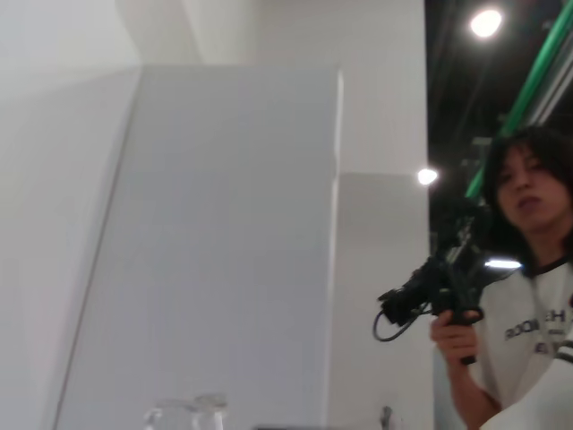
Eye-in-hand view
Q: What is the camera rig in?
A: The camera rig is in the person's hand.
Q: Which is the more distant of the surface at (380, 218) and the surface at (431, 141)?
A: The surface at (431, 141)
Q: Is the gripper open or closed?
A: I can't tell, because the gripper's fingers aren't clearly visible.
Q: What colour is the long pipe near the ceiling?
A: Green
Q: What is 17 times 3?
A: 51
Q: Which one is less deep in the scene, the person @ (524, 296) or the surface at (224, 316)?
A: The surface at (224, 316)
